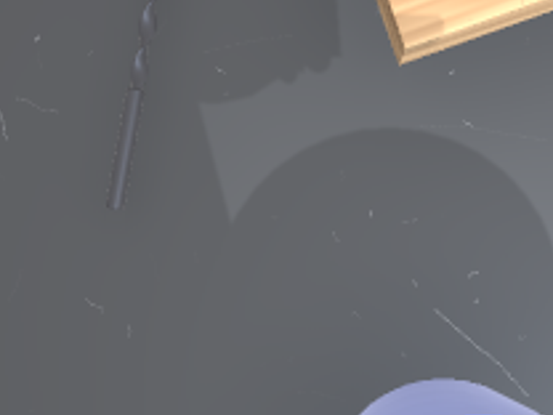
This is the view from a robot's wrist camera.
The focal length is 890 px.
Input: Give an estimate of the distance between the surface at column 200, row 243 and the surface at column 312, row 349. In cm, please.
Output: 4.1 cm
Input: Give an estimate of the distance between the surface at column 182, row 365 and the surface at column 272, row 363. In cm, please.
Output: 2.4 cm
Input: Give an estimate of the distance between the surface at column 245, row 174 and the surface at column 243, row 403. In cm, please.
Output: 6.2 cm
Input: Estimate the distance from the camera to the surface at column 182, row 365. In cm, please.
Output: 24.3 cm
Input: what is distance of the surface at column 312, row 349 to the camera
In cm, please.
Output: 23.9 cm
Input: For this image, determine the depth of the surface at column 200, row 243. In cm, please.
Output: 24.0 cm
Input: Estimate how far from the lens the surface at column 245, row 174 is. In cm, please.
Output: 23.8 cm
